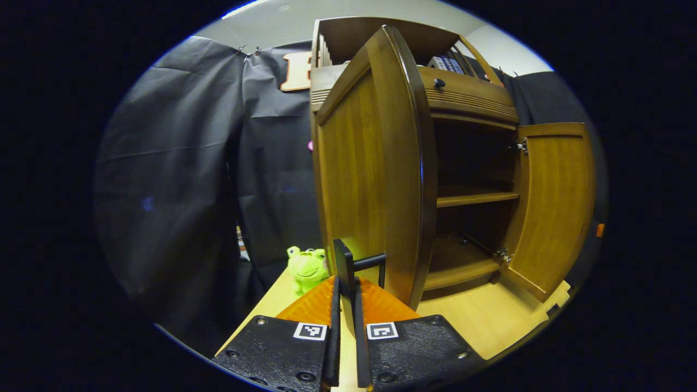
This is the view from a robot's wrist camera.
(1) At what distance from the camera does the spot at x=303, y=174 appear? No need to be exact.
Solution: 73 cm
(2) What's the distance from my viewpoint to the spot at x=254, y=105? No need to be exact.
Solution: 60 cm
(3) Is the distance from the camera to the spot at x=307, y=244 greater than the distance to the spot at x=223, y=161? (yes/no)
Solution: yes
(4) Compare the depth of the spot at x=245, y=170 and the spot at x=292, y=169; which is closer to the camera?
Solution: the spot at x=245, y=170
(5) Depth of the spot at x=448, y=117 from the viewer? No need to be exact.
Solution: 29 cm
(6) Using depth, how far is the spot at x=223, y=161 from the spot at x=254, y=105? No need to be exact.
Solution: 35 cm
